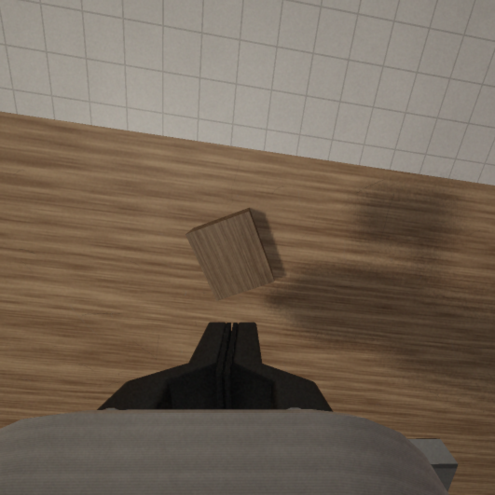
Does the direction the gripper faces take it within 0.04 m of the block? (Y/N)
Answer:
Y
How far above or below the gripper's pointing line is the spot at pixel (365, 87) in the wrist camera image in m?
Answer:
up: 0.122 m
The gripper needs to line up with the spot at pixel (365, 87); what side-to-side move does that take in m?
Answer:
right: 0.082 m
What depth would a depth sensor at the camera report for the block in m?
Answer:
approx. 0.167 m
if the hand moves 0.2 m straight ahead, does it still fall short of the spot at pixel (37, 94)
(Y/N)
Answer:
N
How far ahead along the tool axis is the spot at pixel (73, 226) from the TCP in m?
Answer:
approx. 0.098 m
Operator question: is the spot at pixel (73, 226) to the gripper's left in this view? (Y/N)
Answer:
Y
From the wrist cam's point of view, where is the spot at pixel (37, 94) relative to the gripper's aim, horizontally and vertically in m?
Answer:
left: 0.130 m; up: 0.116 m
